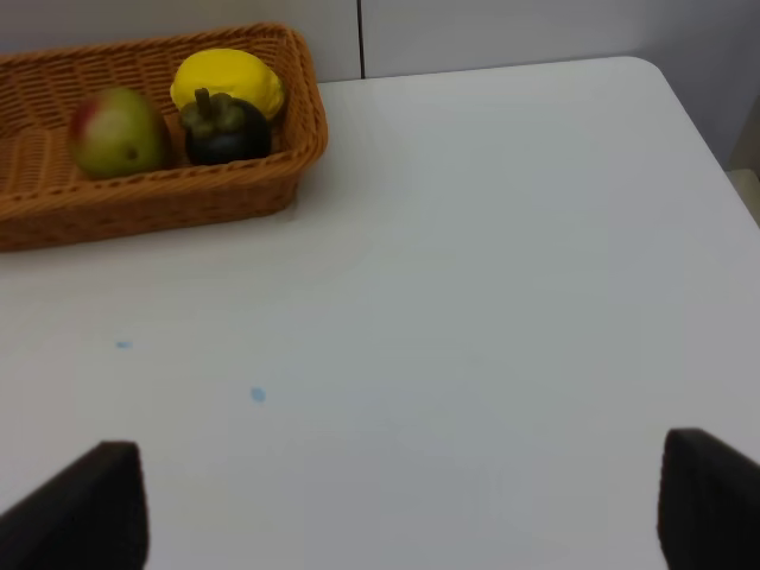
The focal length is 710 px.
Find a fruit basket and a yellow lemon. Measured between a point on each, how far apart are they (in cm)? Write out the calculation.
Fruit basket: at (51, 207), depth ≈ 47.7 cm
Yellow lemon: at (233, 71), depth ≈ 56.6 cm
Gap in the image plane ≈ 15.5 cm
Depth gap = 56.6 - 47.7 = 8.9 cm
Distance = √(gap in the image plane² + depth gap²) = √(15.5² + 8.9²) = 17.9 cm
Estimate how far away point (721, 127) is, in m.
0.754
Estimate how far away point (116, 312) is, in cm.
48.5
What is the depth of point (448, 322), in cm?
46.9
